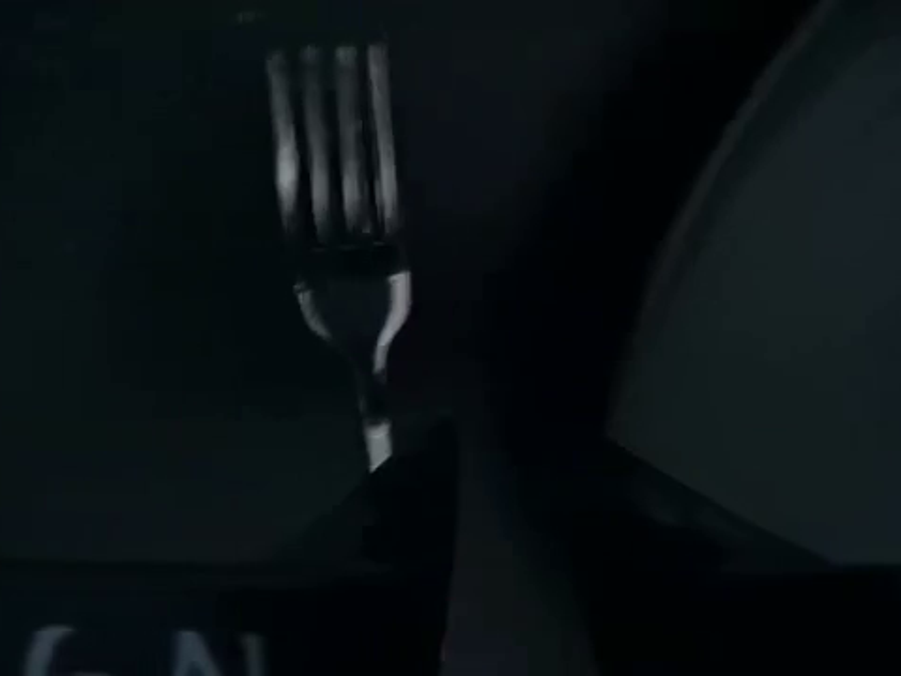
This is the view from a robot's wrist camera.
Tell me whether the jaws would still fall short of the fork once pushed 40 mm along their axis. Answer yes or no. no
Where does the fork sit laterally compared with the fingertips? 31 mm left
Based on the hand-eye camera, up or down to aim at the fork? up
